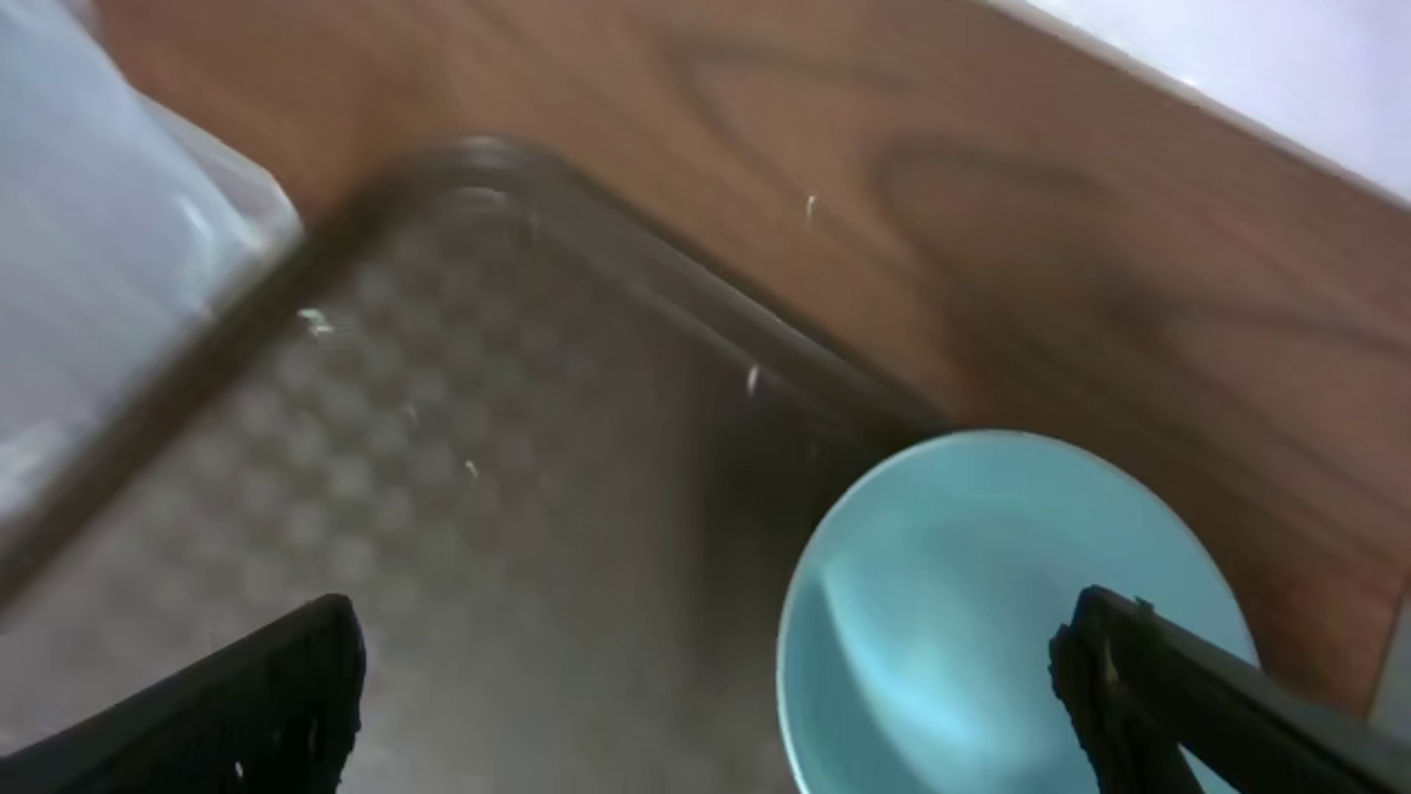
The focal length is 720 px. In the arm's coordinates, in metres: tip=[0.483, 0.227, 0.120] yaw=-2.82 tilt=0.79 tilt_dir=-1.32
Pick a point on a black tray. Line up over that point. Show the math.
Black tray: at (497, 431)
Spot straight below the gripper: (669, 658)
Error right in the image ~ -0.057 m
Error up in the image ~ 0.067 m
Image right, in the arm's axes = (cos(yaw), sin(yaw)) = (cos(-2.82), sin(-2.82)) = (-0.949, -0.316)
Image up, in the arm's axes = (-sin(yaw), cos(yaw)) = (0.316, -0.949)
Move = error right * image right + error up * image up = -0.057 * (-0.949, -0.316) + 0.067 * (0.316, -0.949) = (0.075, -0.046) m
Target = tip + move = (0.483, 0.227) + (0.075, -0.046) = (0.558, 0.181) m
Length of the move = sqrt(0.075**2 + (-0.046)**2) = 0.088 m
Already lined up (within 0.02 m)? 0.088 >= 0.02, so no
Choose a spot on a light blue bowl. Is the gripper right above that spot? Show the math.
Light blue bowl: at (997, 519)
Spot straight below the gripper: (669, 658)
Error right in the image ~ 0.093 m
Error up in the image ~ 0.039 m
Image right, in the arm's axes = (cos(yaw), sin(yaw)) = (cos(-2.82), sin(-2.82)) = (-0.949, -0.316)
Image up, in the arm's axes = (-sin(yaw), cos(yaw)) = (0.316, -0.949)
Move = error right * image right + error up * image up = 0.093 * (-0.949, -0.316) + 0.039 * (0.316, -0.949) = (-0.076, -0.066) m
Target = tip + move = (0.483, 0.227) + (-0.076, -0.066) = (0.407, 0.161) m
Length of the move = sqrt((-0.076)**2 + (-0.066)**2) = 0.101 m
Lined up (within 0.02 m)? 0.101 >= 0.02, so no
